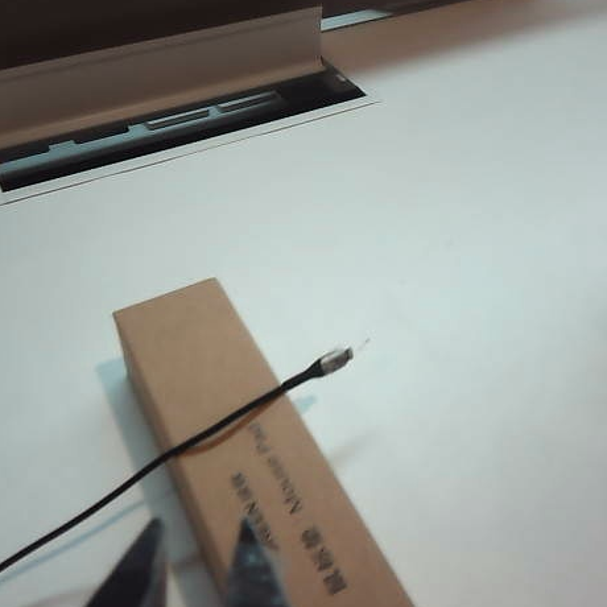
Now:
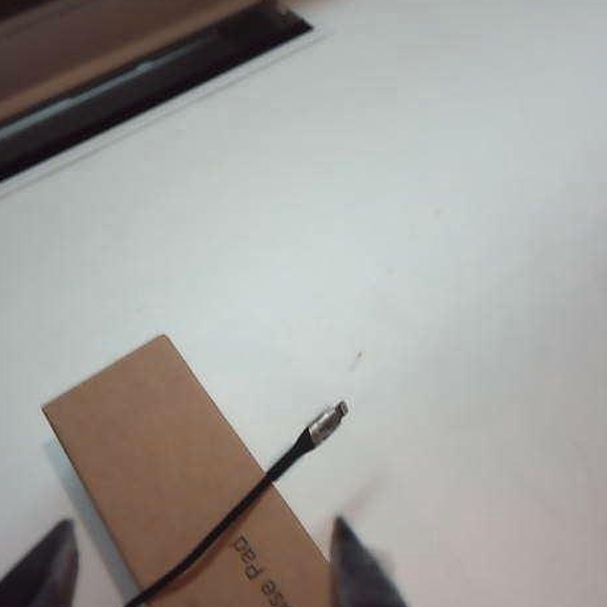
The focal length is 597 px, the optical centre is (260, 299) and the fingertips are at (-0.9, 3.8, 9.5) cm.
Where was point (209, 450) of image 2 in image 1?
[239, 361]
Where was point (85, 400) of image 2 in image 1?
[146, 312]
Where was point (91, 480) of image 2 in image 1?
[144, 368]
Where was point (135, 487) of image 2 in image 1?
[177, 377]
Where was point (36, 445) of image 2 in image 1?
[91, 365]
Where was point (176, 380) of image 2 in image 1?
[220, 310]
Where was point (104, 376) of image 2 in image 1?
[164, 298]
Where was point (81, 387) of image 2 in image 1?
[144, 303]
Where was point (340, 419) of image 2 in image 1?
[347, 361]
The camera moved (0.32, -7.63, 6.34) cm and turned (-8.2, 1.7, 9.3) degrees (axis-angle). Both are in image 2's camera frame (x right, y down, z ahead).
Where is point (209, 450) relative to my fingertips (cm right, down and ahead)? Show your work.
In image 1: (239, 361)
Lens distortion: small
Without the rotation = (239, 361) rotated by (8.2, -1.7, -9.3) degrees = (225, 280)
Shift in y = 280 - 450 = -170 px
Pixels from centre = 280 - 299 = -19 px
Depth = (focal length * move down - pixels from centre * move ahead) / shift = (597 * (-7.63) - (-19) * 6.34) / (-170) = (-4555.11 - (-120.46)) / (-170) = -4434.65 / (-170) = 26.1 cm
Right of the camera = (x - centre x) * depth / focal length = (209 - 260) * 26.1 / 597 = -2.2 cm
Down from the camera = (y - centre y) * depth / focal length = (450 - 299) * 26.1 / 597 = 6.6 cm
Offset = (right, down, depth) - fingertips = (-2.2, 6.6, 26.1) - (-0.9, 3.8, 9.5) = (-1.3, 2.8, 16.6) cm
Between the fingers? no
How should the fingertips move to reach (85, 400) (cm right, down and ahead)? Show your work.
In image 1: (146, 312)
Lens distortion: small
Without the rotation = (146, 312) rotated by (8.2, -1.7, -9.3) degrees = (124, 246)
Shift in y = 246 - 400 = -154 px
Pixels from centre = 246 - 299 = -53 px
Depth = (focal length * move down - pixels from centre * move ahead) / shift = (597 * (-7.63) - (-53) * 6.34) / (-154) = (-4555.11 - (-336.02)) / (-154) = -4219.09 / (-154) = 27.4 cm
Right of the camera = (x - centre x) * depth / focal length = (85 - 260) * 27.4 / 597 = -8.0 cm
Down from the camera = (y - centre y) * depth / focal length = (400 - 299) * 27.4 / 597 = 4.6 cm
Offset = (right, down, depth) - fingertips = (-8.0, 4.6, 27.4) - (-0.9, 3.8, 9.5) = (-7.1, 0.8, 17.9) cm
Between the fingers? no
